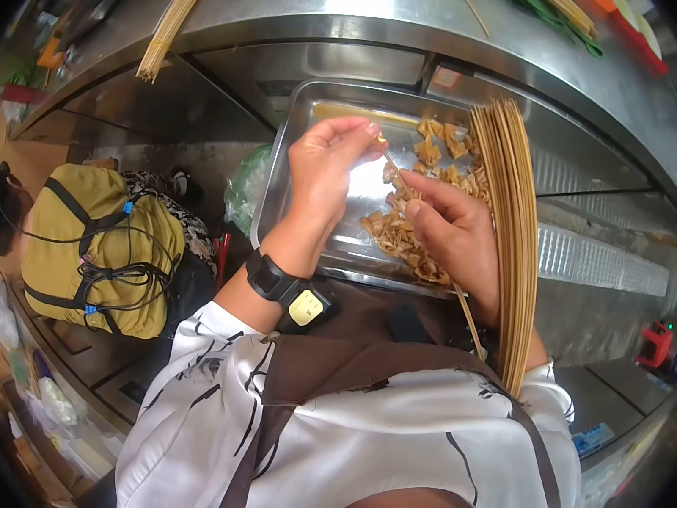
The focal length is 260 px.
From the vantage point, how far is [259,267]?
0.788 ft

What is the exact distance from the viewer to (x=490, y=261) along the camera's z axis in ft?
0.653

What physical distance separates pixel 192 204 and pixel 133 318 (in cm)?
60.4

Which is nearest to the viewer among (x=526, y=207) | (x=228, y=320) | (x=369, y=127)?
(x=526, y=207)

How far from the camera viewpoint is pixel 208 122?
37.61 inches

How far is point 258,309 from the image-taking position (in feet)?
0.843

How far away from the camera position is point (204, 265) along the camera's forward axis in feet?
2.018

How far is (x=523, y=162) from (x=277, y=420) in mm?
276

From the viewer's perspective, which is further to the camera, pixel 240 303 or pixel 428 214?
pixel 240 303

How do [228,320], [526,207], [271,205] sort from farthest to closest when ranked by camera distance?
[271,205]
[228,320]
[526,207]

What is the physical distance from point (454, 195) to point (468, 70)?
0.188 m

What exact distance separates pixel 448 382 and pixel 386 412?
5.7 centimetres

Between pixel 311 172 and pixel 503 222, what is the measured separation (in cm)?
17.5

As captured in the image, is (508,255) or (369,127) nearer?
(508,255)

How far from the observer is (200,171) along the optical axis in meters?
0.998

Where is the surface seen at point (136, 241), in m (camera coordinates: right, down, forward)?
(-0.446, -0.024, 0.446)

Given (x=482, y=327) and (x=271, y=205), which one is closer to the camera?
(x=482, y=327)

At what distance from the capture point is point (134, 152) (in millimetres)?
1014

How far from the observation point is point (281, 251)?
24.2cm

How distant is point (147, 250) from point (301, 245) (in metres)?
0.448

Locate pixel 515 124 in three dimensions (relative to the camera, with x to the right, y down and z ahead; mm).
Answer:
(156, -112, 168)

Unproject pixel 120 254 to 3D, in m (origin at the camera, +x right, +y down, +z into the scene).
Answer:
(-0.456, 0.005, 0.403)

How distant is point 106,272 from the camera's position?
34.0 centimetres
